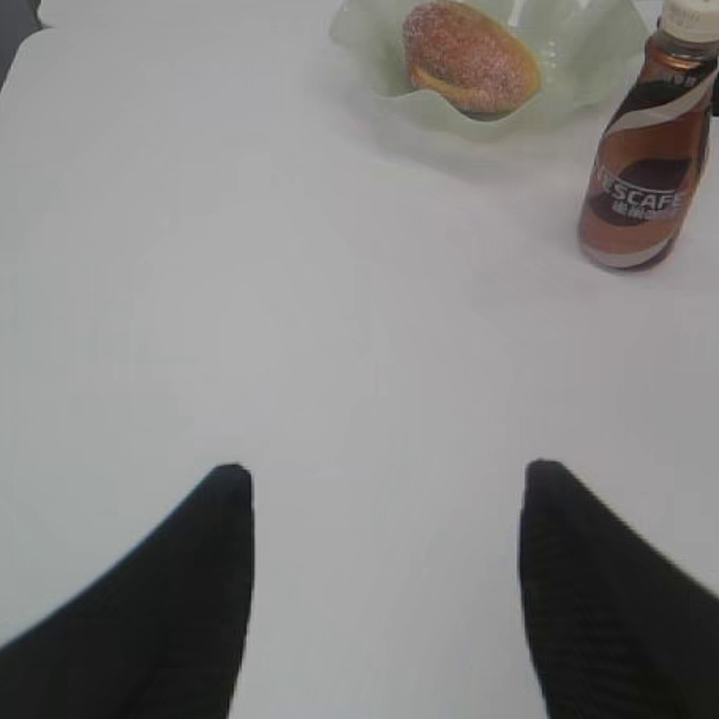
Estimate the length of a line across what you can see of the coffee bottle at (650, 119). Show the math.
True size ≈ 4.6 cm
Edges: (616, 110), (706, 134)
Apparent size = √((706 - 616)² + (134 - 110)²) = 93 px
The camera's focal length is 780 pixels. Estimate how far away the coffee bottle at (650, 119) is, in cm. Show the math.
Distance = focal length × true size / apparent size = 780 × 4.6 / 93 = 38.6 cm
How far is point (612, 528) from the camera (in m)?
0.10
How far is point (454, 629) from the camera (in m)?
0.34
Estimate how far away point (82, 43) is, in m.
0.65
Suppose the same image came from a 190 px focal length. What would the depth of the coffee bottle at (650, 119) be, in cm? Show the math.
Distance = focal length × true size / apparent size = 190 × 4.6 / 93 = 9.4 cm
